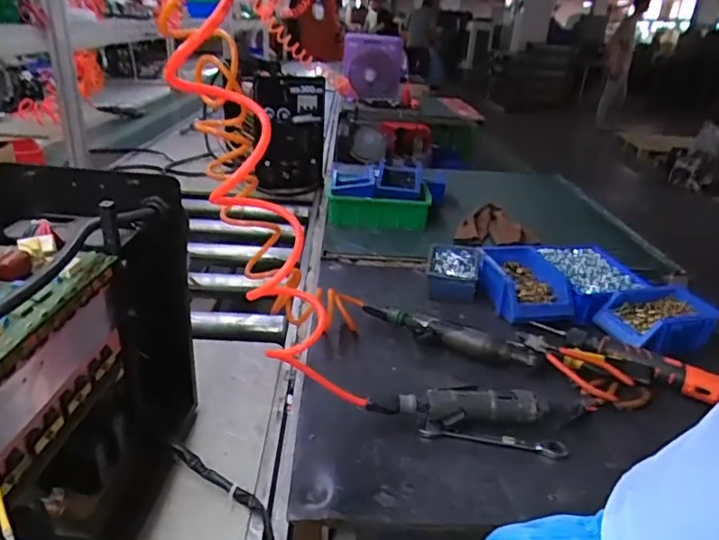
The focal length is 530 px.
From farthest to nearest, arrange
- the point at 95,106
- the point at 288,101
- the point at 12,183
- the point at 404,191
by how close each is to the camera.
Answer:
the point at 95,106
the point at 288,101
the point at 404,191
the point at 12,183

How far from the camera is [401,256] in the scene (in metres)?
1.11

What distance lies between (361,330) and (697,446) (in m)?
0.63

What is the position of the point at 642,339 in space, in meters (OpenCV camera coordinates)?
(0.427, 0.105, 0.801)

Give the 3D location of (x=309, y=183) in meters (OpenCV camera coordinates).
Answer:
(-0.147, -0.256, 1.578)

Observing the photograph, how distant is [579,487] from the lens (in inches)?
23.42

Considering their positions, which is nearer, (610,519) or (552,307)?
(610,519)

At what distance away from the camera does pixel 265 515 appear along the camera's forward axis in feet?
1.77

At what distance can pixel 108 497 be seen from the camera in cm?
53.2

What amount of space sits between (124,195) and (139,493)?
12.21 inches

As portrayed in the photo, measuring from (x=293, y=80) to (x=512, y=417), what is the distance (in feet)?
3.50

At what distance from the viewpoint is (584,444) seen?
2.137ft

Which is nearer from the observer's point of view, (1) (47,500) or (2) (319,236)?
(1) (47,500)

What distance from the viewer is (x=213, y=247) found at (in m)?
1.16

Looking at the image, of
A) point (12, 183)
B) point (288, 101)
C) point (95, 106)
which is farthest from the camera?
point (95, 106)

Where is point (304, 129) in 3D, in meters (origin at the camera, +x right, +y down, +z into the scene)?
(-0.166, -0.423, 1.601)

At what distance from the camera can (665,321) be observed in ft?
2.62

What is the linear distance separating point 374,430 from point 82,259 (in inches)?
15.21

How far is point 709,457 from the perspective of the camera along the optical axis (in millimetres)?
238

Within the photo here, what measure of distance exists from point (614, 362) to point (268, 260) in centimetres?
72.1

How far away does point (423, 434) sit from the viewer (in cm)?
65.3

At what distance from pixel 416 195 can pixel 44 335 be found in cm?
92.4

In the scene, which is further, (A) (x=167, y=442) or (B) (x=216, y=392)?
(B) (x=216, y=392)
